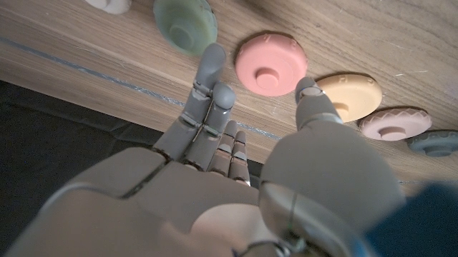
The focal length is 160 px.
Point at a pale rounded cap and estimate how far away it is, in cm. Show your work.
Pixel: (270, 61)
Endpoints: (235, 65), (307, 65)
Span in the image = 307 - 235 = 72 px
Physical span ≈ 7.8 cm
Depth = focal length · physical span / span in the image = 160 · 7.8 / 72 = 17.3 cm
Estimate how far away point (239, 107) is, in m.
0.299
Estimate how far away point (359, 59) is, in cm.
16.7
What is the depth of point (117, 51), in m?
0.235
